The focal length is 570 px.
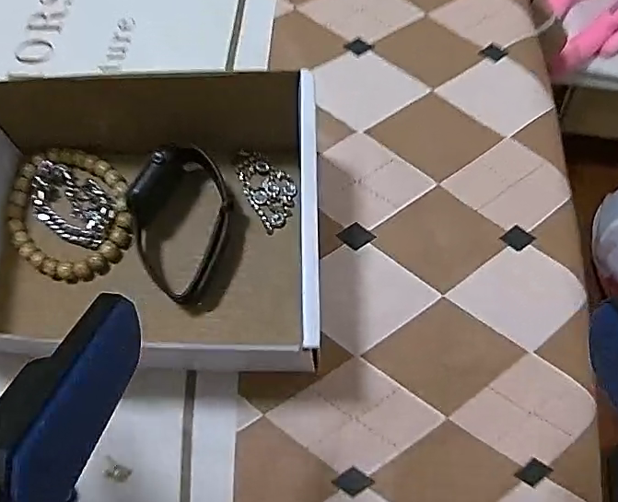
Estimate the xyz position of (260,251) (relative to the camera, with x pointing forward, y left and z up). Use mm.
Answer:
(281, 24, 0)

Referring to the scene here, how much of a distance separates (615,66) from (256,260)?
56.7 centimetres

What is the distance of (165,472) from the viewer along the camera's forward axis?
249mm

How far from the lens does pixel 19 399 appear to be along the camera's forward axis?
3.17 inches

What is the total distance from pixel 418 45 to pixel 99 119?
0.628 ft

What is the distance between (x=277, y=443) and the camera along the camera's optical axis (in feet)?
0.829

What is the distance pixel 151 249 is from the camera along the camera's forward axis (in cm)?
28.2

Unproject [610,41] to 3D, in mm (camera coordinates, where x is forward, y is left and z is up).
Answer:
(609, -380, 253)

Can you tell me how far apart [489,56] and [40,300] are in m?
0.294

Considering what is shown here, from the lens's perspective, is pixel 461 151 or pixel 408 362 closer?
pixel 408 362

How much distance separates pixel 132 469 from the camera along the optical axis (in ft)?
0.816

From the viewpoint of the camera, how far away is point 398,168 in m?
0.297

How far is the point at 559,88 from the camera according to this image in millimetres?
668

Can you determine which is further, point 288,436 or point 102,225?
point 102,225

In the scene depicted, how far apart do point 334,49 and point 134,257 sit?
168mm

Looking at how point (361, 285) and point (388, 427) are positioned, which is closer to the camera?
point (388, 427)

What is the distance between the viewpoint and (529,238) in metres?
0.281

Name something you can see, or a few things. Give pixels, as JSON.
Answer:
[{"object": "black watch band", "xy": [184, 229]}, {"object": "silver chain", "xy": [74, 206]}, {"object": "wooden bead bracelet", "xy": [64, 266]}]
